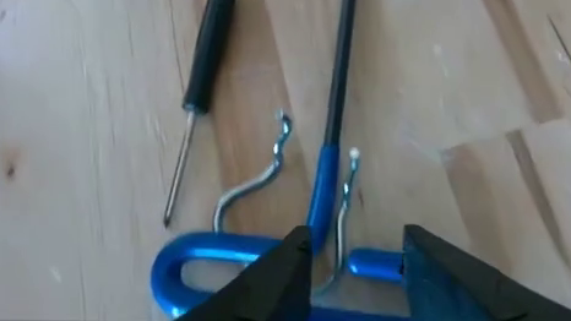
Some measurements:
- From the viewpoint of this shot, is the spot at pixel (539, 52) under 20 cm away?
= Yes.
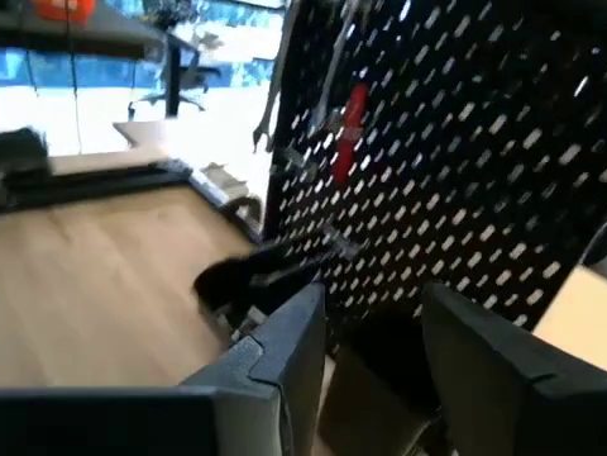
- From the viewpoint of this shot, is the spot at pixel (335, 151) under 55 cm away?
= Yes.
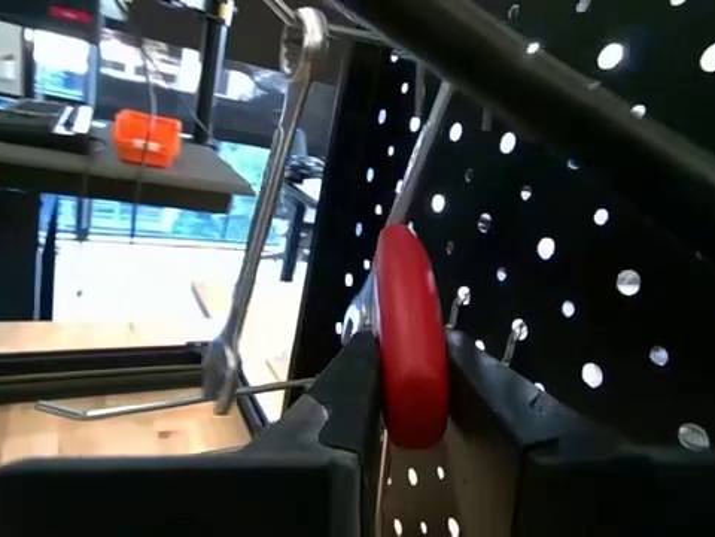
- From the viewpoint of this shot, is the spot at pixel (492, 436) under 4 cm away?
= No.
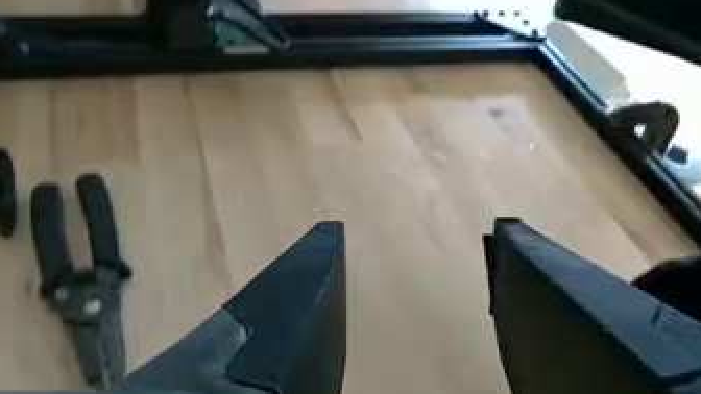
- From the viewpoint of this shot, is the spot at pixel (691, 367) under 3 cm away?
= No.
